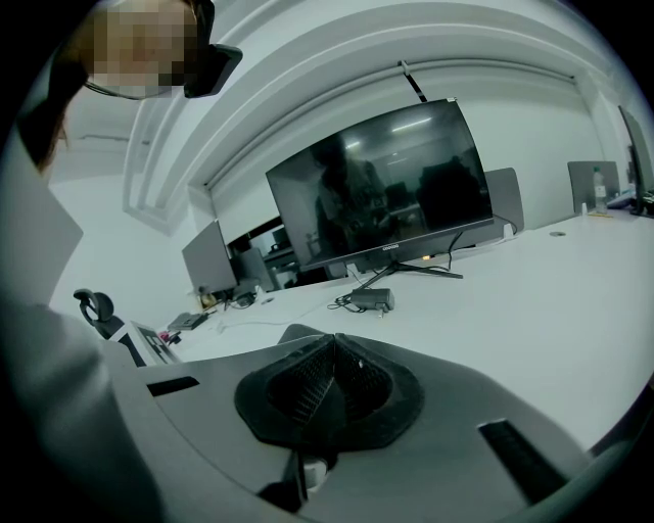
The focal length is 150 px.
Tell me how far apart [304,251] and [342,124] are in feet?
2.465

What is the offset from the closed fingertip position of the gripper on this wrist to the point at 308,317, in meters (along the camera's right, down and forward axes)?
(-0.065, 0.100, 0.301)

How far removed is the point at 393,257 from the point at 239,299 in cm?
71.7

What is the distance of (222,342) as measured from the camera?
1.262 ft

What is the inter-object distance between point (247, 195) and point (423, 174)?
110.5cm

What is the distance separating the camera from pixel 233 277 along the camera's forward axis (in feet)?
2.294

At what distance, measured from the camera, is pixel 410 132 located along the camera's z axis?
0.293 m

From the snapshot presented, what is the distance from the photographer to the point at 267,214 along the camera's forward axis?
967mm

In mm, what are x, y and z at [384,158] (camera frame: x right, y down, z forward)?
(128, -262, 336)

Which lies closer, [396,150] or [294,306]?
[396,150]

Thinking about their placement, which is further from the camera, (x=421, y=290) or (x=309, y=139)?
(x=309, y=139)

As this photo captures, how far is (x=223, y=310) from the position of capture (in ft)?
2.412

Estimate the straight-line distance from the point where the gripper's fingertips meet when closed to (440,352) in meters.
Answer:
0.181

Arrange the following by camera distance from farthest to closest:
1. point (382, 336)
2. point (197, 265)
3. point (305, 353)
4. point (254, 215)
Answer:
point (254, 215) > point (197, 265) > point (382, 336) > point (305, 353)

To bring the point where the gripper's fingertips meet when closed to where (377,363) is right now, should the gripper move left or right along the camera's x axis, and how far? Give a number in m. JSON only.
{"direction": "right", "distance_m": 0.029}

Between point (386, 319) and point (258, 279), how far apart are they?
709 millimetres

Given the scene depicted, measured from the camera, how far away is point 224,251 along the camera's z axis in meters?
0.674

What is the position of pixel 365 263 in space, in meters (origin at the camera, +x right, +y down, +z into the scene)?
(0.115, 0.004, 0.564)

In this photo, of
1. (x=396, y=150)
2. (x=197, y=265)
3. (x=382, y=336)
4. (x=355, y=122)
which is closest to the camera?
(x=382, y=336)

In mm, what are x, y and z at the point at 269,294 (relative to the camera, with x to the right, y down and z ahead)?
(-336, 169, 749)

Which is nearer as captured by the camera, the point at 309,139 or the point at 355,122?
the point at 355,122

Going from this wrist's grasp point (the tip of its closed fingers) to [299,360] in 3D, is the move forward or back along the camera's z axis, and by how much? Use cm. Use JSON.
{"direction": "back", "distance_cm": 3.5}

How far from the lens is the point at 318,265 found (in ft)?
1.614

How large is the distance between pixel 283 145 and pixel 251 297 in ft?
3.003

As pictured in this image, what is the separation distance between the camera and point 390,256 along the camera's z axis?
1.622 feet

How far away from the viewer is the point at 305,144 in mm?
760

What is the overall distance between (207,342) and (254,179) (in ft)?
3.301
